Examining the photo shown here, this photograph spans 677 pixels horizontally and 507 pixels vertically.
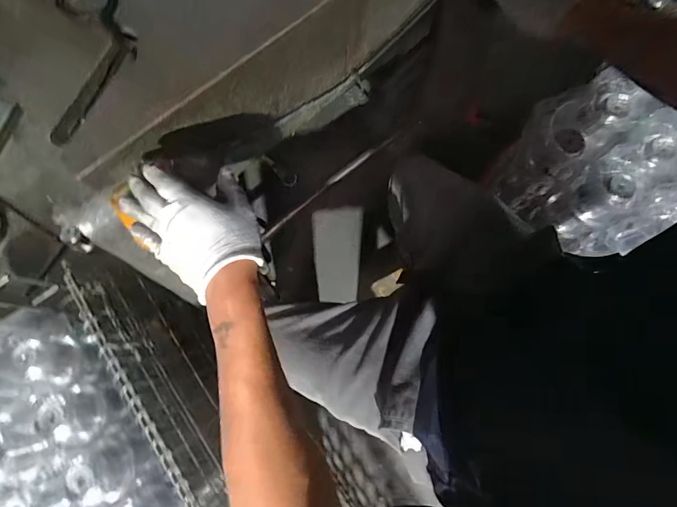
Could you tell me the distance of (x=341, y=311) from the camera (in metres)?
0.603

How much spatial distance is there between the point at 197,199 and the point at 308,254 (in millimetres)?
789

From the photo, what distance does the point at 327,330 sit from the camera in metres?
0.588

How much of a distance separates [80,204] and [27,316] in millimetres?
230

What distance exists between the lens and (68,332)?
686 mm

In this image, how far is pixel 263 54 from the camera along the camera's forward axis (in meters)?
0.427

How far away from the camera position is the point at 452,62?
3.360 feet

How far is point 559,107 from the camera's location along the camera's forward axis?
0.628m

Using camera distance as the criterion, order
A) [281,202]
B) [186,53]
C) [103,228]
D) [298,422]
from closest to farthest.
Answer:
1. [186,53]
2. [103,228]
3. [298,422]
4. [281,202]

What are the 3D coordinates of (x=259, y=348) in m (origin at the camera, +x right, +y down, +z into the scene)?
(-0.063, 0.076, 0.306)

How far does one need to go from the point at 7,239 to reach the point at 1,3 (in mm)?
944

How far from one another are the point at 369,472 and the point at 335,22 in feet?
3.390

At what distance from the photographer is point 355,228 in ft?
3.594

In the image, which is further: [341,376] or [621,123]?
[621,123]

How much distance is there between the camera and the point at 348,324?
57.9 cm

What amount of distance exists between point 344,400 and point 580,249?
1.879ft

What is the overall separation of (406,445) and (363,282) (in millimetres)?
682

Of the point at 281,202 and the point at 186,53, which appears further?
the point at 281,202

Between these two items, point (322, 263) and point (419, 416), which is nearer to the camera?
point (419, 416)

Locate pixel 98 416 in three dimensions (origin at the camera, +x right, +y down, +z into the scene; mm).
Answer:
(-407, 276, 645)

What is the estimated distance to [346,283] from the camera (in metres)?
1.145

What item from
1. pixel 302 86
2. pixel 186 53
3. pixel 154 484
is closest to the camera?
pixel 186 53

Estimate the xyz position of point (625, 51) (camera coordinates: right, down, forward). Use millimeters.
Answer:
(296, -209, 393)
